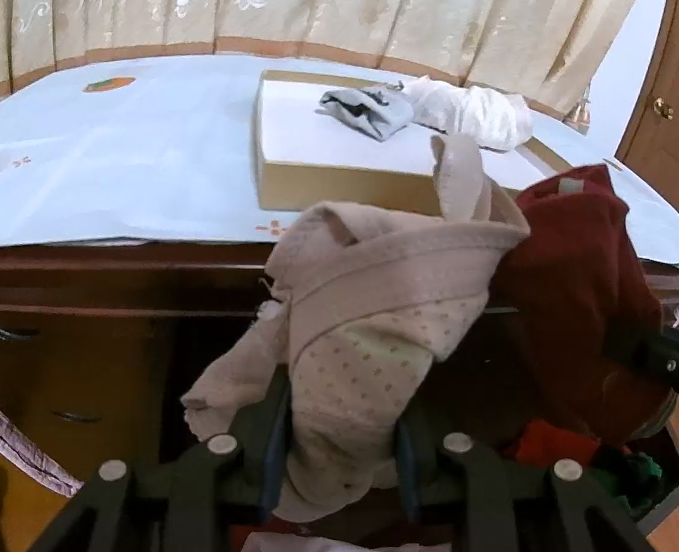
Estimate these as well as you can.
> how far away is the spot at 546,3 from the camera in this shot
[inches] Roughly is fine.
20
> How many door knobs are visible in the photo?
There is one door knob visible.
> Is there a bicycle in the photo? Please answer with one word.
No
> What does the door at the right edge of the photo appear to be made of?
The door appears to be made of wood.
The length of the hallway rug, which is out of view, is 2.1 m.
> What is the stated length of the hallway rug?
2.1 m
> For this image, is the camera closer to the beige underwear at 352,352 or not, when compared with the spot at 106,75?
Yes.
